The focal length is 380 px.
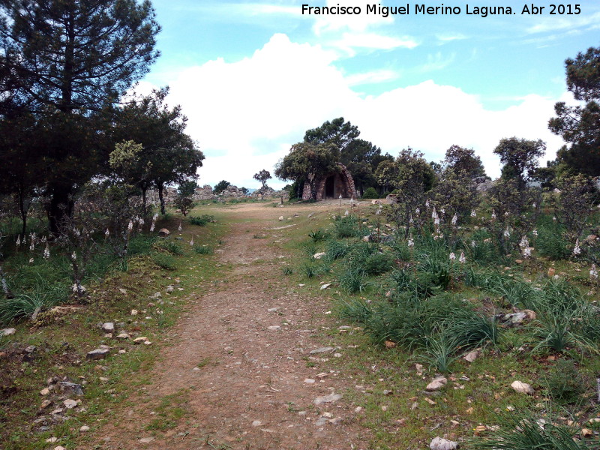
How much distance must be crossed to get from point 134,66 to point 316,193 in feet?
62.8

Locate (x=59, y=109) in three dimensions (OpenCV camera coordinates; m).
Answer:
(-8.31, -4.01, 13.01)

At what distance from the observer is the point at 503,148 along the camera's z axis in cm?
1911

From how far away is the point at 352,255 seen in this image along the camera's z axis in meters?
9.61

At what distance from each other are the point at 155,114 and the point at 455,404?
14.3 m

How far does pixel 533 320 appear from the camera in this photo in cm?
488

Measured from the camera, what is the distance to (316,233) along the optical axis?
13.9 m

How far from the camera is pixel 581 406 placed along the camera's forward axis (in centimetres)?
336

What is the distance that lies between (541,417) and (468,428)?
2.05ft

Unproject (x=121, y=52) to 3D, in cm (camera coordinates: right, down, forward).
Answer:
(-650, -628, 1372)

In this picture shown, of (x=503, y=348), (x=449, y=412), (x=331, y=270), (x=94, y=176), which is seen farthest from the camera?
(x=94, y=176)

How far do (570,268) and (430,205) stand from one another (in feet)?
13.5

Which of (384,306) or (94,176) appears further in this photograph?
(94,176)

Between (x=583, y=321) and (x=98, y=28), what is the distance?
1615cm

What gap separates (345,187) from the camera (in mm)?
32656

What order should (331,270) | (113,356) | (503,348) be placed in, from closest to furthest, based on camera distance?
(503,348) < (113,356) < (331,270)

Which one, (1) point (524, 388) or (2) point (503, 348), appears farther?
(2) point (503, 348)

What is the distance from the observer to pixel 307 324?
21.5 ft

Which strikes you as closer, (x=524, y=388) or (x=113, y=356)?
(x=524, y=388)

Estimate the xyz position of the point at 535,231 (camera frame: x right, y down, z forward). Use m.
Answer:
(5.95, 0.16, 9.48)

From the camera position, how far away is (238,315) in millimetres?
7211

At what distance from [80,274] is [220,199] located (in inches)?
1452

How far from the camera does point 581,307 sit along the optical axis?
494 centimetres
